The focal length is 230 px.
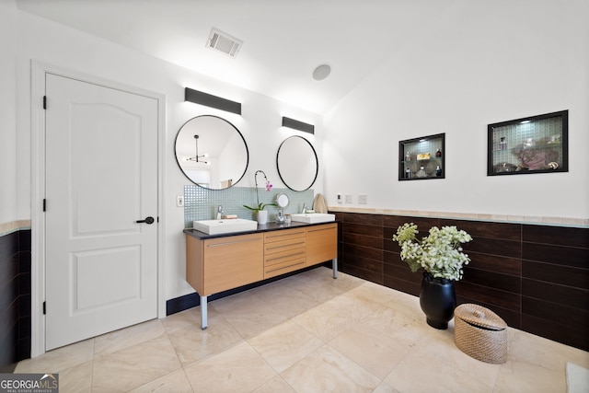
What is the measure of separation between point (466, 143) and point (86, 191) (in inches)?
138

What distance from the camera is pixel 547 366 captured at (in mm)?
1575

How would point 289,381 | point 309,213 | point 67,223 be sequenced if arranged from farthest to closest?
1. point 309,213
2. point 67,223
3. point 289,381

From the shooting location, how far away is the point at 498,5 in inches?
81.0

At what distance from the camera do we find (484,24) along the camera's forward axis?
214cm

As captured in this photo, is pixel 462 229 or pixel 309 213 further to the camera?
pixel 309 213

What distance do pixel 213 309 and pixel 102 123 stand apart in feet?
6.54

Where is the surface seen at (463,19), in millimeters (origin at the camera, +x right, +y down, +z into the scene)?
(1689, -1767, 2264)

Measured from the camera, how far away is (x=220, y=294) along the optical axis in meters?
2.58

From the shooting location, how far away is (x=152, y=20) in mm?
1873

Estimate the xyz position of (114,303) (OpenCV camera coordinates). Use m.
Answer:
(-1.56, 0.93, 1.96)

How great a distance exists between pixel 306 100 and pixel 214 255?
96.7 inches

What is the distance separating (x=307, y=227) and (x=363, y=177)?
1.09m

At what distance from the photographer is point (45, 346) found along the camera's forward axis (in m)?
1.70

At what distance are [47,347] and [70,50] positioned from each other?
229 centimetres

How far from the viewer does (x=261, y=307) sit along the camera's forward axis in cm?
239

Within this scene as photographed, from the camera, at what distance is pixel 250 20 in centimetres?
206

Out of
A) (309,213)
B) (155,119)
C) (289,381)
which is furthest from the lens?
(309,213)

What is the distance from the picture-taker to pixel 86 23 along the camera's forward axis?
1772mm

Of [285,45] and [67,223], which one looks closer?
[67,223]

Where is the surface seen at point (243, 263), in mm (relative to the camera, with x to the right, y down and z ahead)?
(-497, 653, 2201)

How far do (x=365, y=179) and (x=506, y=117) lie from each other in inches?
59.3
